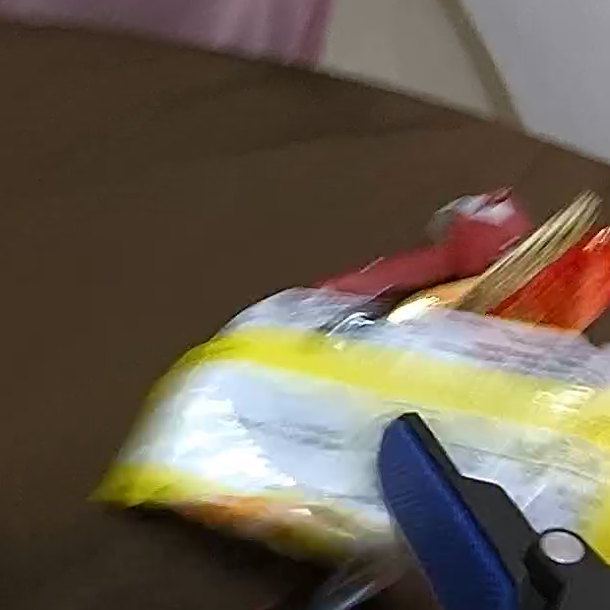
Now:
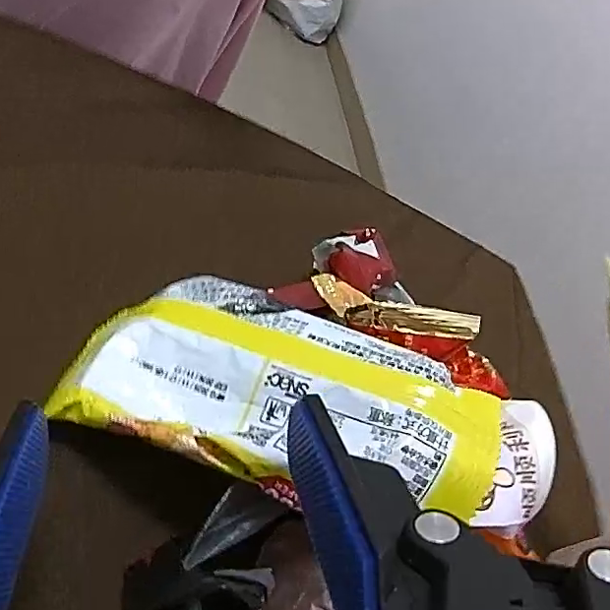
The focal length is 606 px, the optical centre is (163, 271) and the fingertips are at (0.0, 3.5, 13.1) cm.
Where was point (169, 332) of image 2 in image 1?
[262, 375]
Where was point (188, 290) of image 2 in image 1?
[276, 311]
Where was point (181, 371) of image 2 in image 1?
[284, 423]
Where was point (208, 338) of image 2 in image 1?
[308, 377]
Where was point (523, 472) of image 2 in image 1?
out of view
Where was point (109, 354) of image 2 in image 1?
[198, 417]
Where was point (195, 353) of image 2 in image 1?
[296, 398]
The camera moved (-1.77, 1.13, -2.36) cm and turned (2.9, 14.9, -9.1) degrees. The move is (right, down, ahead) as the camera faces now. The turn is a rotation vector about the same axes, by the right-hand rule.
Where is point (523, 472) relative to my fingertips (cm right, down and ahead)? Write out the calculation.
Match in image 1: out of view, so can't triangulate
Depth by eye: about 15.7 cm
Right of the camera: about 11.2 cm
Down from the camera: about 6.3 cm
Offset = (right, down, depth) - fingertips = (11.2, 6.3, 15.7) - (0.0, 3.5, 13.1) = (11.2, 2.8, 2.6) cm
Between the fingers? no
